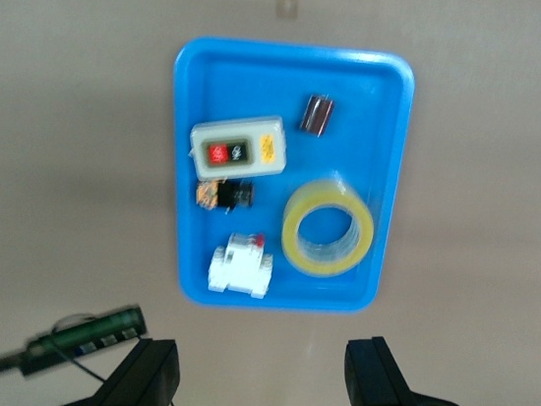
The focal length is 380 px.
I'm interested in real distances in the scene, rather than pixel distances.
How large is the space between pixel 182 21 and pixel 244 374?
0.500 metres

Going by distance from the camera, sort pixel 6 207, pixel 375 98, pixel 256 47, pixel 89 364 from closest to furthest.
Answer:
pixel 256 47 < pixel 375 98 < pixel 6 207 < pixel 89 364

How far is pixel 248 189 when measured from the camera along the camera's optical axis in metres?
0.463

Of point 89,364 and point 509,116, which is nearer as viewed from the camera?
point 509,116

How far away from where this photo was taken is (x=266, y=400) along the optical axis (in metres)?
0.611

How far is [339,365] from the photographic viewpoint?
0.584m

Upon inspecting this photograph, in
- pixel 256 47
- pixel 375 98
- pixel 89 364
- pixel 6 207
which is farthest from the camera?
pixel 89 364

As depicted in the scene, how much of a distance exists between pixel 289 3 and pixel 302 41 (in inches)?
1.61

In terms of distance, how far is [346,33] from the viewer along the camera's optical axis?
425mm

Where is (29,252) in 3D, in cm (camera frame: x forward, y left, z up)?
(52.3, 32.6, -6.7)

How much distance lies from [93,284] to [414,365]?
0.498 metres

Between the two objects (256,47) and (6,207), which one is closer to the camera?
(256,47)

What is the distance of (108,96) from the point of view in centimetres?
45.3

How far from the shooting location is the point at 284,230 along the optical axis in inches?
18.06

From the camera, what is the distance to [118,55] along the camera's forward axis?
437mm

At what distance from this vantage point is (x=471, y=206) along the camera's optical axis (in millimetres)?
493

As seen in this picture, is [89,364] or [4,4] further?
[89,364]

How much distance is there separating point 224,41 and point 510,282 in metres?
0.503

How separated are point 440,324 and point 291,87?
0.410 metres

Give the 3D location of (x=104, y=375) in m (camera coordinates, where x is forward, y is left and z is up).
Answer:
(0.596, 0.259, -0.270)

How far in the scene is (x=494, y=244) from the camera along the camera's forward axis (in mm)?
511

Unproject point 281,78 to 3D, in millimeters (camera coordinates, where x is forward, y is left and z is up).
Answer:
(444, -13, 144)

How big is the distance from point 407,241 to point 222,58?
33.2 cm
